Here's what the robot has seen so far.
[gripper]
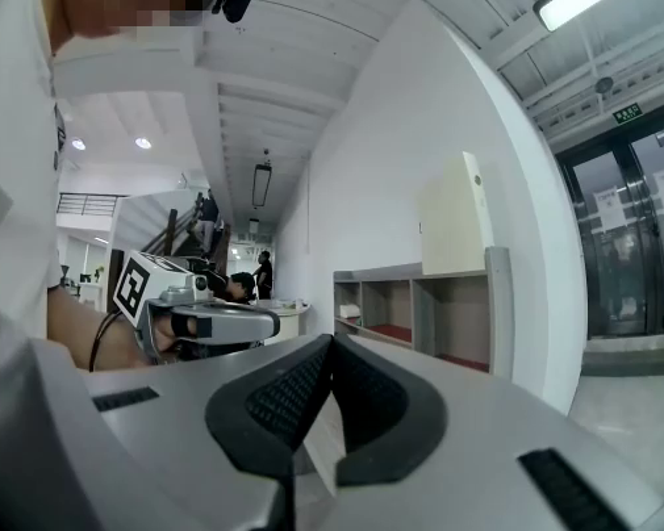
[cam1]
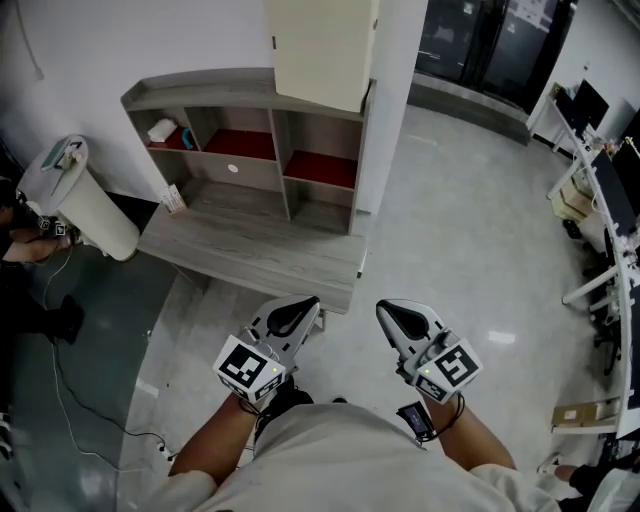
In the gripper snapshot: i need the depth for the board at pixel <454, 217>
19.3 inches.
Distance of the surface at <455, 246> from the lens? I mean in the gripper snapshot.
19.5 inches.
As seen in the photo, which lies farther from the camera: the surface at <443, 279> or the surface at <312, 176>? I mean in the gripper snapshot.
The surface at <312, 176>.
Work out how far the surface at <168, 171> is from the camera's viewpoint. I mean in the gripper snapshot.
199.4 inches.
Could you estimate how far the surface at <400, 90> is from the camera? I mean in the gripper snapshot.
30.3 inches.
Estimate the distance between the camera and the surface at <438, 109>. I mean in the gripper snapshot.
23.1 inches.
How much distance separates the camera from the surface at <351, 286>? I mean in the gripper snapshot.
47.0 inches.
